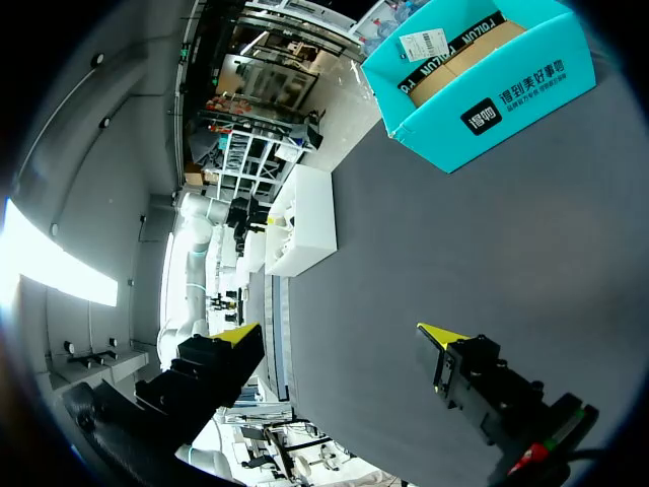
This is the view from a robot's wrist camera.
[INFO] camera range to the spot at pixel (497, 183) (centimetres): 25.8
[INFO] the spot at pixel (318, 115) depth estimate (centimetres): 326.8
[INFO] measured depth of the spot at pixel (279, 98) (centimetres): 391.0
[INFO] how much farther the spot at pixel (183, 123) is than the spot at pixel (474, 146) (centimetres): 258.1
